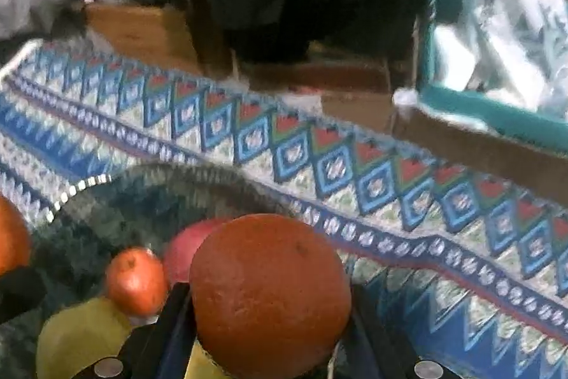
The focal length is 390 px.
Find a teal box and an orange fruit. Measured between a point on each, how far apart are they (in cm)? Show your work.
Teal box: at (550, 130), depth ≈ 32.9 cm
Orange fruit: at (270, 289), depth ≈ 8.9 cm
Difference in the image plane ≈ 31.0 cm
Depth difference = 32.9 - 8.9 = 24.0 cm
Distance = sqrt(difference in the image plane^2 + depth difference^2) = sqrt(31.0^2 + 24.0^2) = 39.2 cm
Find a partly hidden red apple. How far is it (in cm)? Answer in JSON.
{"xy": [179, 255], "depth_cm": 22.1}
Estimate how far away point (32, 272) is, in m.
0.14
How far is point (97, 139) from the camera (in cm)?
35.9
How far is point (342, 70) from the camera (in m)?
0.68
